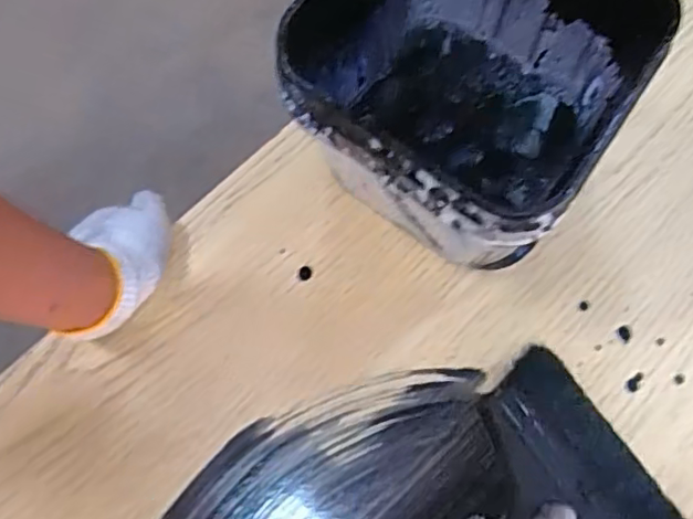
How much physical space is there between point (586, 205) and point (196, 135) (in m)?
0.875

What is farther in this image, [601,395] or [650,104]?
[650,104]

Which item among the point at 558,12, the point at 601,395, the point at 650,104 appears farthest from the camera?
the point at 650,104

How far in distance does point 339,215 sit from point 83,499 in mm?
281

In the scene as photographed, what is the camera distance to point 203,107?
1.232 m

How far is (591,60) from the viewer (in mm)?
483

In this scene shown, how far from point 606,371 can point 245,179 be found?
1.112 ft

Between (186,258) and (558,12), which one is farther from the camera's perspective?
(186,258)

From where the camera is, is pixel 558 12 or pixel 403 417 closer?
pixel 558 12

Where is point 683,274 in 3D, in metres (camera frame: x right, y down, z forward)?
(0.284, 0.013, 0.535)

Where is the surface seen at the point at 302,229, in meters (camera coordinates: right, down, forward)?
(-0.036, -0.027, 0.562)

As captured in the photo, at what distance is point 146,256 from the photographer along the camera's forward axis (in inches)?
20.96

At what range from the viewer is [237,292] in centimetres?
55.5

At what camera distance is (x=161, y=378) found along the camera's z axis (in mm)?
538

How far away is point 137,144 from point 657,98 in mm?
1002

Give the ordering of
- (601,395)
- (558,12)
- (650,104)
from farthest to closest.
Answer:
(650,104) → (601,395) → (558,12)

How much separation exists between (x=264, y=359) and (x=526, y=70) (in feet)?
1.066

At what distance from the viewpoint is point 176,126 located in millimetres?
1254

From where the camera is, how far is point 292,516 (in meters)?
0.518

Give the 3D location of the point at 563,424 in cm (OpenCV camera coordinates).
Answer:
(16.4, 12.4, 50.1)

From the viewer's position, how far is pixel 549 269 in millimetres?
540

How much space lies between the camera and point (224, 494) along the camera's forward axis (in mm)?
521

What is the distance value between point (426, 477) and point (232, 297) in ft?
0.679
